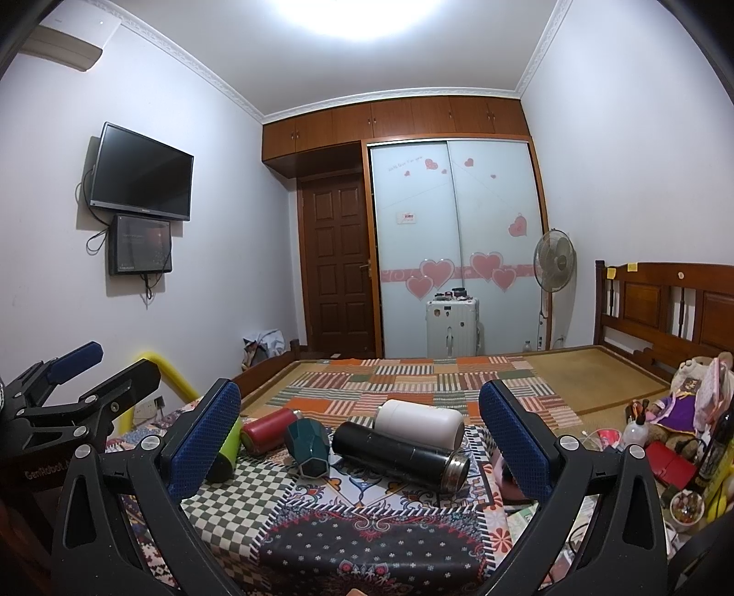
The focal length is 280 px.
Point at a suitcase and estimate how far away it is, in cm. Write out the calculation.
Location: (451, 331)
Edge pixels: (426, 329), (478, 328)
Apparent size = √((478 − 426)² + (329 − 328)²) = 52 px
True size ≈ 36.8 cm
Depth = focal length × true size / apparent size = 280 × 36.8 / 52 = 198.2 cm
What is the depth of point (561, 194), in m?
1.622
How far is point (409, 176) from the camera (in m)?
2.219
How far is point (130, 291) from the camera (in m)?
1.096
